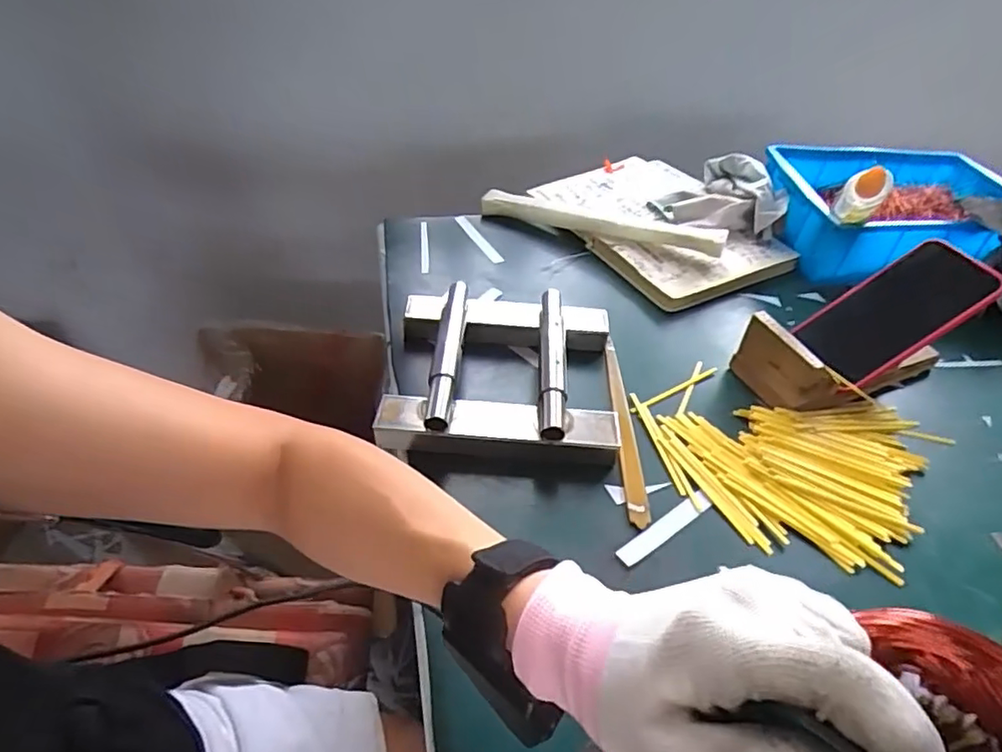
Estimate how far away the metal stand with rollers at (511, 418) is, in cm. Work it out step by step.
Opposite edges: (375, 415), (620, 427)
Physical size ~ 21.9 cm
Size in pixels = sqrt((620 - 375)**2 + (427 - 415)**2) = 245 px
Focal length ~ 580 px
Distance = focal length * physical size / size in pixels = 580 * 21.9 / 245 = 51.8 cm
